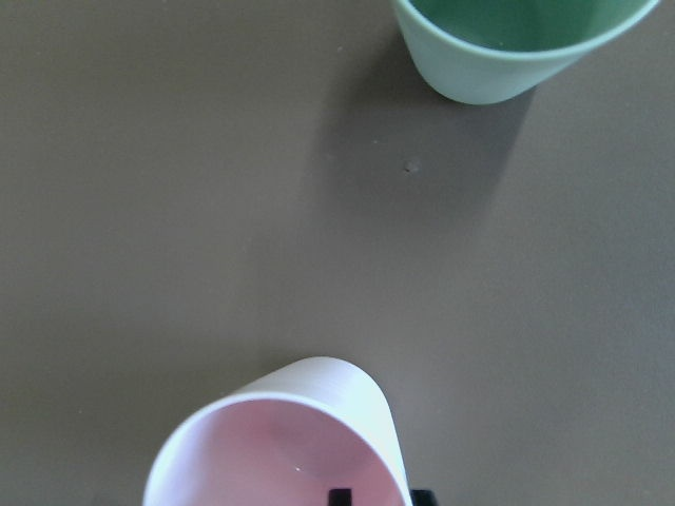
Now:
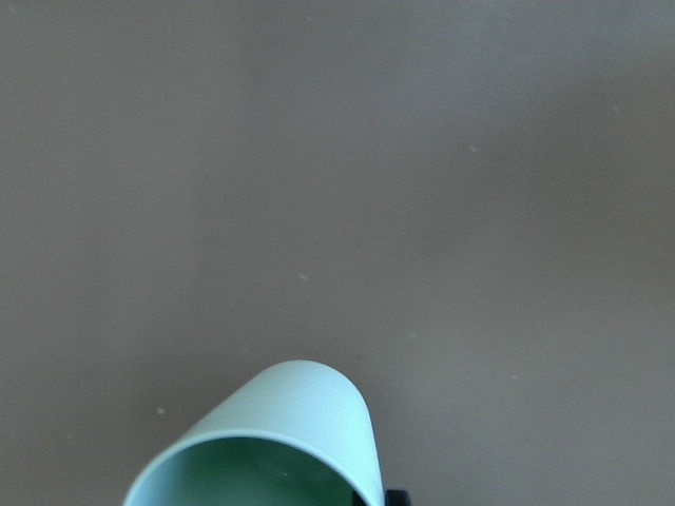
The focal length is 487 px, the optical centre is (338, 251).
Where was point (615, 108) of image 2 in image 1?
out of view
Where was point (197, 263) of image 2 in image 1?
out of view
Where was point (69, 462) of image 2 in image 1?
[158, 31]
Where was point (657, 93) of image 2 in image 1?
out of view
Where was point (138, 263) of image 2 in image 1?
out of view
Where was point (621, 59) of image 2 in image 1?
out of view
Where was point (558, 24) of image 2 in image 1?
out of view
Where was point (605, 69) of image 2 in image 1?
out of view
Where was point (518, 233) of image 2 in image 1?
out of view
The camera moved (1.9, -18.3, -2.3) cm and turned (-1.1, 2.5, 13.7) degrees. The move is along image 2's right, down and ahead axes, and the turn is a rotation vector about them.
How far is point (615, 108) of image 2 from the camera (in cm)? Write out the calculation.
Same point in image 1: out of view, so can't triangulate
Depth by eye: about 20.0 cm
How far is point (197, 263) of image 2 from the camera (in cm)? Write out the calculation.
Same point in image 1: out of view, so can't triangulate
Depth by eye: about 22.1 cm
